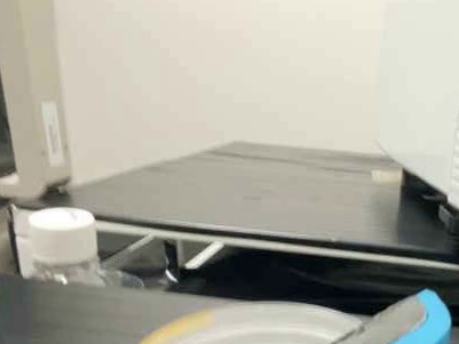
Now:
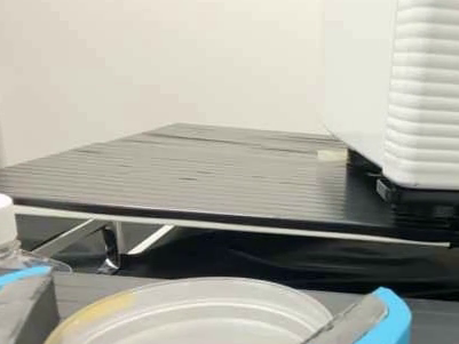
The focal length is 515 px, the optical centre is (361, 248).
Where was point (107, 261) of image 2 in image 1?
[166, 273]
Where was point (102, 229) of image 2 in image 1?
[164, 243]
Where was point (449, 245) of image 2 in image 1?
out of view
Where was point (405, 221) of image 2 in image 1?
out of view
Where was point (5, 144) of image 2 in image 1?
[73, 158]
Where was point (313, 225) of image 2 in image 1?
[374, 249]
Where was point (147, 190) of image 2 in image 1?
[214, 209]
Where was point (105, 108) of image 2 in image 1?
[169, 125]
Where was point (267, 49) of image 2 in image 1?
[324, 71]
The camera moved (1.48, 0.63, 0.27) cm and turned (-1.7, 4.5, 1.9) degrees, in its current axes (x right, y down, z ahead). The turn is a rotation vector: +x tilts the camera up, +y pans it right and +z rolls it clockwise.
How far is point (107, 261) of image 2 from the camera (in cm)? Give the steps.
Match in image 1: (166, 273)
Lens distortion: small
Without the rotation = (166, 273) rotated by (1.7, -4.5, -1.9) degrees = (119, 266)
Disparity in x = 119 − 107 = 12 px
Pixels from centre = 119 − 361 = -242 px
Depth = (focal length × move right − pixels from centre × move ahead) / disparity = (515 × 1.48 − (-242) × 0.27) / 12 = (762.2 − (-65.34)) / 12 = 827.54 / 12 = 69.0 cm
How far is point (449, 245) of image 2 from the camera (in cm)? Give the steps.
Match in image 1: out of view, so can't triangulate
Depth by eye ≈ 38.2 cm
